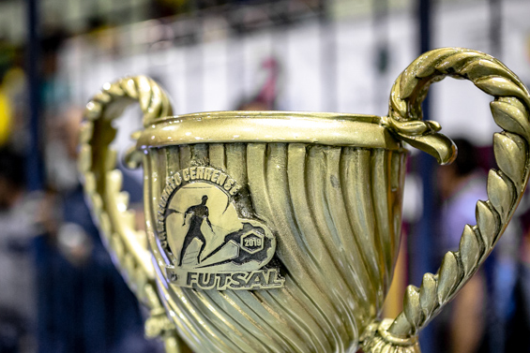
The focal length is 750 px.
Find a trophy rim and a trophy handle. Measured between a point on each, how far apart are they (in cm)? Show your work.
Trophy rim: pixel (269, 129), depth ≈ 46.6 cm
Trophy handle: pixel (474, 240), depth ≈ 46.2 cm
Difference across the image ≈ 14.4 cm
Depth difference = 46.6 - 46.2 = 0.4 cm
Straight-line distance = sqrt(difference across the image^2 + depth difference^2) = sqrt(14.4^2 + 0.4^2) = 14.4 cm
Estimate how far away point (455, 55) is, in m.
0.454
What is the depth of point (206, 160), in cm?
48.1
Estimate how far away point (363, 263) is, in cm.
49.4
